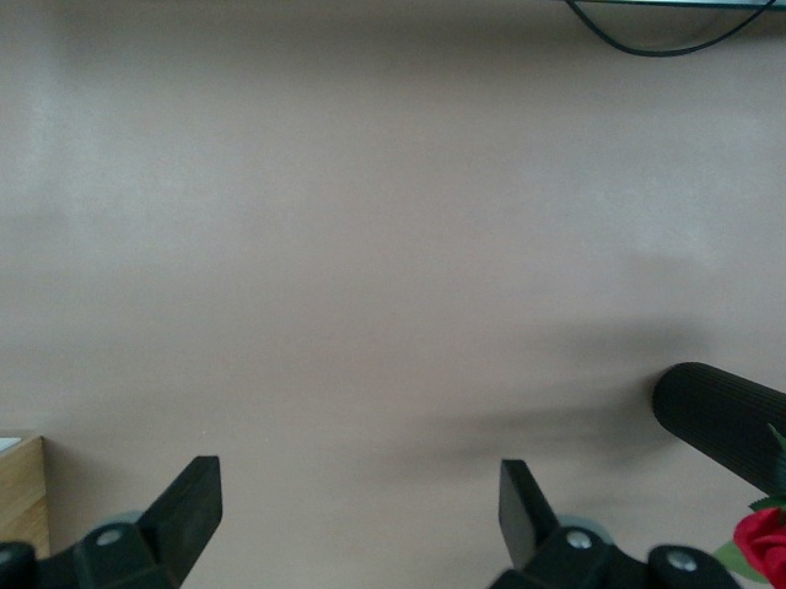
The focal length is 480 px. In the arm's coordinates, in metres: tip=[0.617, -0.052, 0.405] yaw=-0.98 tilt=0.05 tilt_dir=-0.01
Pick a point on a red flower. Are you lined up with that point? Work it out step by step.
Red flower: pixel (759, 534)
Spot straight below the gripper: (374, 321)
Gap right in the picture: about 0.257 m
Gap up in the picture: about -0.114 m
Picture right, in the arm's axes = (cos(yaw), sin(yaw)) = (cos(-0.98), sin(-0.98)) = (0.557, -0.830)
Picture up, in the arm's axes = (-sin(yaw), cos(yaw)) = (0.830, 0.557)
Move = gap right * picture right + gap up * picture up = 0.257 * (0.557, -0.830) + (-0.114) * (0.830, 0.557) = (0.049, -0.277) m
Target = tip + move = (0.617, -0.052) + (0.049, -0.277) = (0.666, -0.329) m
Length of the move = sqrt(0.049^2 + (-0.277)^2) = 0.281 m
Lined up (within 0.02 m)? 0.281 >= 0.02, so no
